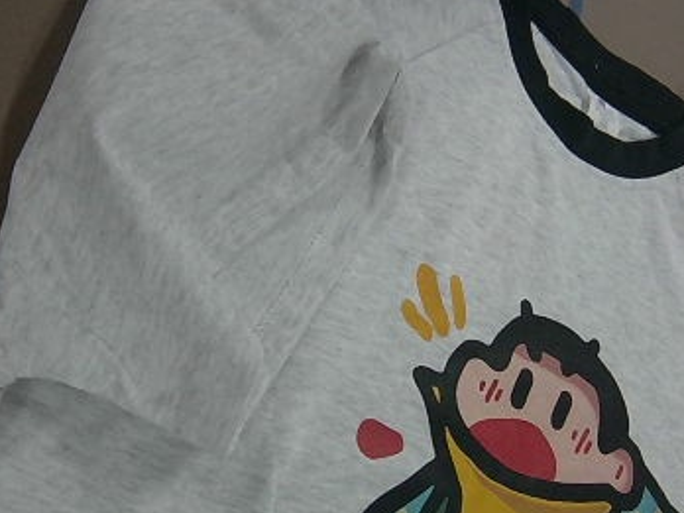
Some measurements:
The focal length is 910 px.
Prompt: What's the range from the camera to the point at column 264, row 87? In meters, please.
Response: I'd say 0.366 meters.

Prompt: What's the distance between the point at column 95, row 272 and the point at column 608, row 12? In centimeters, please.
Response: Approximately 34.3 centimeters.

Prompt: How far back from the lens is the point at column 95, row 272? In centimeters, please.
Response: About 29.5 centimeters from the camera.

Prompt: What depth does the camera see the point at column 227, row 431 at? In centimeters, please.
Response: About 29.1 centimeters.

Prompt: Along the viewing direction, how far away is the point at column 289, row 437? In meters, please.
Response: It's roughly 0.345 meters from the lens.

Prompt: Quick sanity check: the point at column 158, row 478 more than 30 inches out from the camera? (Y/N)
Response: N

